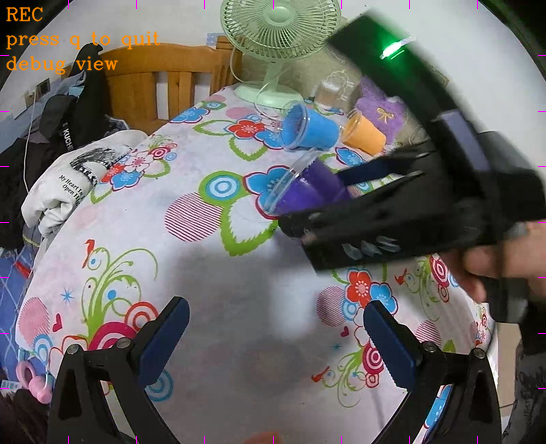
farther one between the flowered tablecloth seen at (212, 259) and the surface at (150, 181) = surface at (150, 181)
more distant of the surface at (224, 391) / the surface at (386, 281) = surface at (386, 281)
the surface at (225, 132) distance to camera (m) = 0.296
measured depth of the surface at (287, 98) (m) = 0.407
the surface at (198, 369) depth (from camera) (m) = 0.122
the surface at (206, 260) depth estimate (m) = 0.173
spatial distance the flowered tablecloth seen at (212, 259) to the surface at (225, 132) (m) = 0.223
